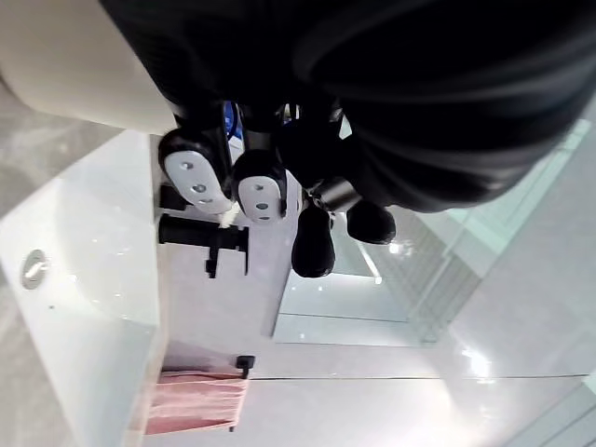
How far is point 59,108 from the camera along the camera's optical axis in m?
0.17

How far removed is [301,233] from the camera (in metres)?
0.12

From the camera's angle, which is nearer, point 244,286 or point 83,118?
point 83,118

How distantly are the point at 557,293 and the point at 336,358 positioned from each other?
0.84 meters

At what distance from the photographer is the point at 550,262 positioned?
37.03 inches

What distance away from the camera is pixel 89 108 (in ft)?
0.65

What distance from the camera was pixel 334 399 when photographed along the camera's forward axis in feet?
3.73

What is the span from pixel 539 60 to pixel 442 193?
29 mm

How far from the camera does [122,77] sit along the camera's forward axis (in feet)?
0.64

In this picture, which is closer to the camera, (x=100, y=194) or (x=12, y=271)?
(x=12, y=271)

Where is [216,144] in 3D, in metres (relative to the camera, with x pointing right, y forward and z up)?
(-0.029, 0.092, 0.029)

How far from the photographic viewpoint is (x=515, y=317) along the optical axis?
1.05 m

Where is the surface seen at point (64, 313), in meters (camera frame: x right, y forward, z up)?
(-0.348, 0.406, -0.115)

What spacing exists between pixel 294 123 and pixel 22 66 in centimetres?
14.7

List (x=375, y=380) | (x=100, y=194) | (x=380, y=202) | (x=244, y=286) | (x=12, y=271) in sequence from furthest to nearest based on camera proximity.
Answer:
(x=375, y=380) → (x=244, y=286) → (x=100, y=194) → (x=12, y=271) → (x=380, y=202)

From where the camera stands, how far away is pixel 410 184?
6.8cm

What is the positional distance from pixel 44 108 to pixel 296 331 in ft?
2.82

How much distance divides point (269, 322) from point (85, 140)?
753 mm

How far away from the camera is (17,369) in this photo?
0.17m

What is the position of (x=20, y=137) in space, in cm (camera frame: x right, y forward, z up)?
(-14.4, 14.1, 4.9)

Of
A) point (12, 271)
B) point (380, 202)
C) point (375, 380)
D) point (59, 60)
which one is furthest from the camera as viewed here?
point (375, 380)

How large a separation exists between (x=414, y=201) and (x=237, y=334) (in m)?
0.89

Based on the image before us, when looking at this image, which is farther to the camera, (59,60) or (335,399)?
(335,399)
